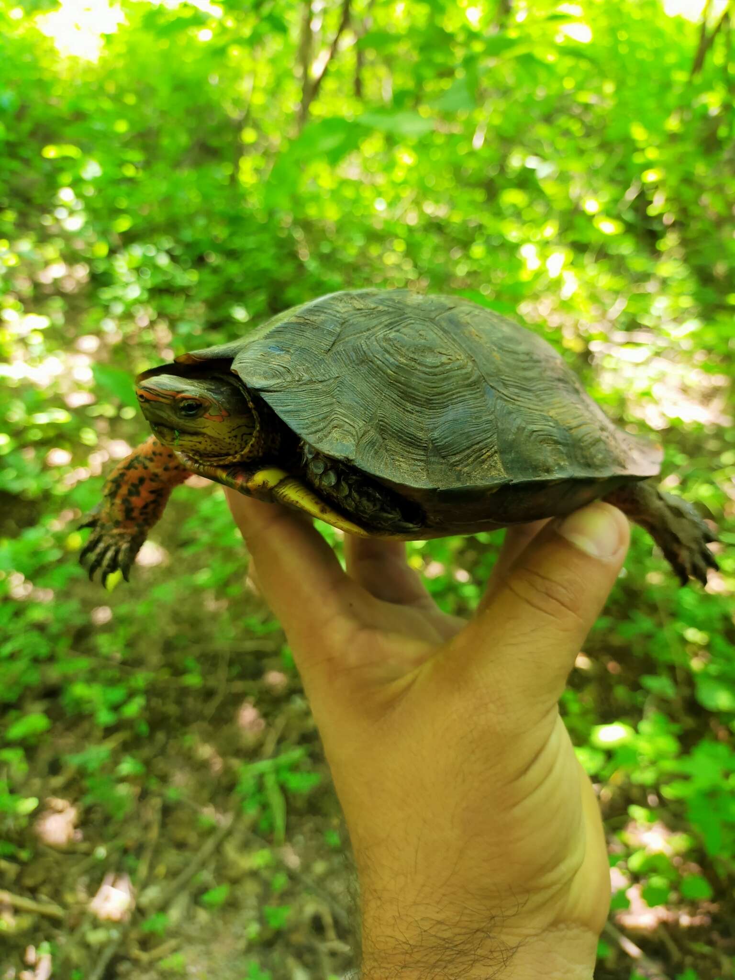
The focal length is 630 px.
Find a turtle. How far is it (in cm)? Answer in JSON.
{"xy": [390, 431], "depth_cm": 18.2}
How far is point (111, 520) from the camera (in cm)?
23.0
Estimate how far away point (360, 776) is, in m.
0.187
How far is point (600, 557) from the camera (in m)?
0.198
